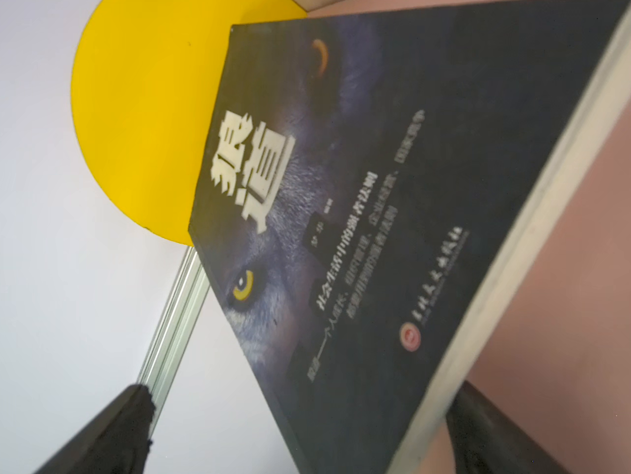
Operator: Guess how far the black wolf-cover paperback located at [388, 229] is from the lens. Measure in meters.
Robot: 0.093m.
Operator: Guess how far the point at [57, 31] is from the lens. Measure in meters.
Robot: 0.253m.
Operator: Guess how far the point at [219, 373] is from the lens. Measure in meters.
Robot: 0.456m.
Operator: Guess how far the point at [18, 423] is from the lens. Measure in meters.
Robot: 0.333m.
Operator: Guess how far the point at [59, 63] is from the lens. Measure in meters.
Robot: 0.261m.
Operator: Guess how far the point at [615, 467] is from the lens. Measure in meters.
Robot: 0.093m.
